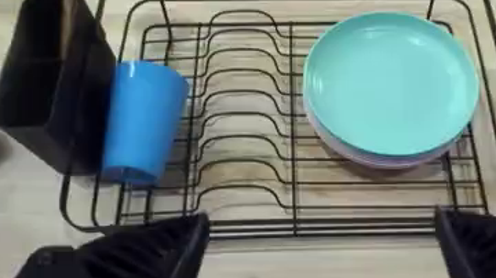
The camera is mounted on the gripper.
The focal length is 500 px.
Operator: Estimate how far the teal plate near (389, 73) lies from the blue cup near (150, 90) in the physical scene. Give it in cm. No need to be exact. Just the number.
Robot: 24
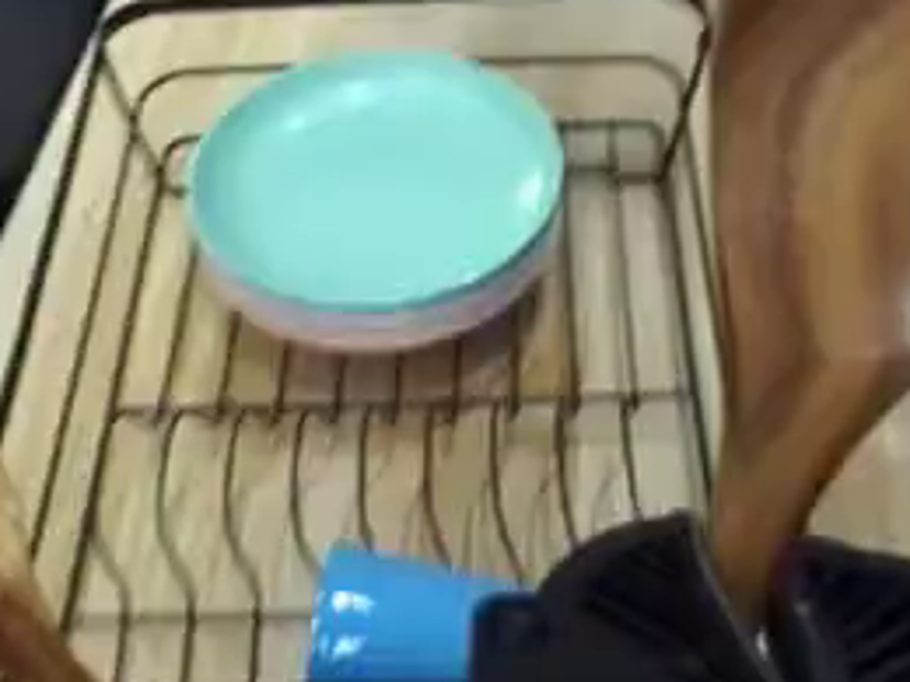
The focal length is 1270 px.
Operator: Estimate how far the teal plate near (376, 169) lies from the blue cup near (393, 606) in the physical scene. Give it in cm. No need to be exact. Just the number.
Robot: 27
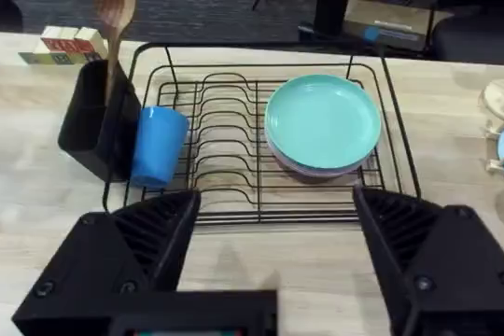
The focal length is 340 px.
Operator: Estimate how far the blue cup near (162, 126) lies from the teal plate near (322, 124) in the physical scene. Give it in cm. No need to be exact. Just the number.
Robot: 24
